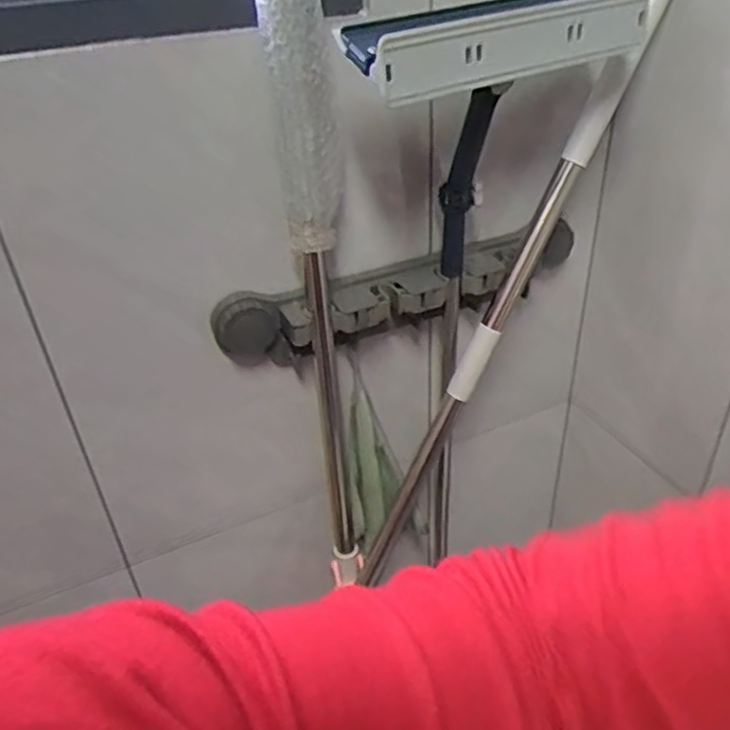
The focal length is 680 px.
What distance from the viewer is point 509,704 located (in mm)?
254

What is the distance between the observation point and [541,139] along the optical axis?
77.4 centimetres

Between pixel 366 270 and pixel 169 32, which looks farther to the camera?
pixel 366 270

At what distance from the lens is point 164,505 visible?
0.808 metres

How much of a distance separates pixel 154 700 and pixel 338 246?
53.4cm

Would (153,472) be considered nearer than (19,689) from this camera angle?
No

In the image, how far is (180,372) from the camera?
699 millimetres

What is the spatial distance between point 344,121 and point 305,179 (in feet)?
0.233

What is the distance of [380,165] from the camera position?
71.3 centimetres

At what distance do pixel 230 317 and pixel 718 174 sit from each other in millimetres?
506

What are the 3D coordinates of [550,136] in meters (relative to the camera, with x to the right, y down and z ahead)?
(0.213, -0.263, 0.779)

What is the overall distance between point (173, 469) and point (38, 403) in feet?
0.602

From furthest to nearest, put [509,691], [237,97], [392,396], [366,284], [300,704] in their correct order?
[392,396], [366,284], [237,97], [509,691], [300,704]

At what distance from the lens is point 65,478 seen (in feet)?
2.382

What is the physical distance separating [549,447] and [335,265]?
0.488 meters

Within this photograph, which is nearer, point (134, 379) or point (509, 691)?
point (509, 691)

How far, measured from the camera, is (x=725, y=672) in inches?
9.48

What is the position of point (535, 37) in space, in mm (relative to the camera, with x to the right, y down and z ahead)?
(138, -266, 549)

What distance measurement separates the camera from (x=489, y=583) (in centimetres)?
28.8

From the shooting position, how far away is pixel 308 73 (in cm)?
56.9

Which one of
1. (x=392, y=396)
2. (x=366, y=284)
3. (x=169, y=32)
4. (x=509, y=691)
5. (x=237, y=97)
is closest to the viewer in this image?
(x=509, y=691)

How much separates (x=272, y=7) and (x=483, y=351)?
398mm

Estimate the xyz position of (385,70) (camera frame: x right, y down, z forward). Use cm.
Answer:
(1.5, -21.7, 49.9)
